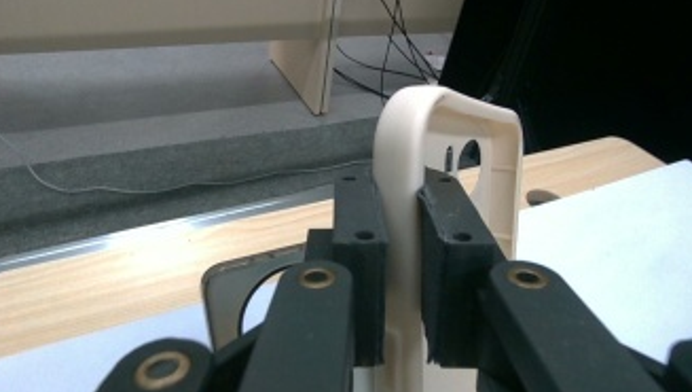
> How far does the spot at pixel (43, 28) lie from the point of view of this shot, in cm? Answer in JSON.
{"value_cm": 129.1}
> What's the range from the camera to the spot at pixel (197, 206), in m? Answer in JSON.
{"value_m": 1.367}
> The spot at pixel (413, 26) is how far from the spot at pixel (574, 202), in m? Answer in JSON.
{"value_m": 1.388}
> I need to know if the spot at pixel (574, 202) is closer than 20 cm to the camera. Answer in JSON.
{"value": false}
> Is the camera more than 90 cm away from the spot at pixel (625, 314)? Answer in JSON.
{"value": false}
